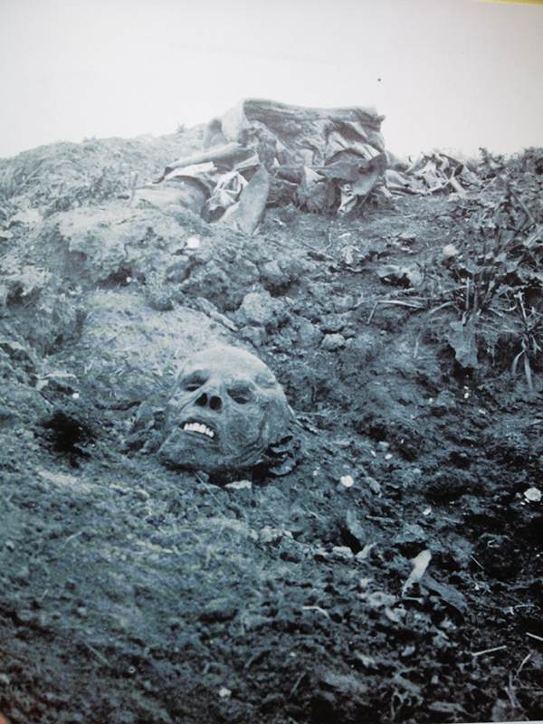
The picture puts the mummified skull at a depth of 76.9 cm.
The range from the camera to the tattered cloth located at (x=284, y=158) is 110.9 cm.
